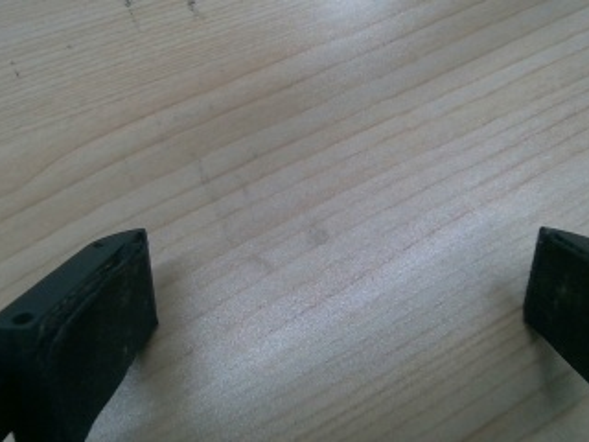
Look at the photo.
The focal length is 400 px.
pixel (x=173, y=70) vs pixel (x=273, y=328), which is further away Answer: pixel (x=173, y=70)
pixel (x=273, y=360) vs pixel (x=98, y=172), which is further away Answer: pixel (x=98, y=172)
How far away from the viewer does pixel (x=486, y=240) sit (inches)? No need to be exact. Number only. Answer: 4
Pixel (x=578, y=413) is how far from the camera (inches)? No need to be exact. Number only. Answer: 3
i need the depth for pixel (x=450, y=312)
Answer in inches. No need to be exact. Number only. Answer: 4
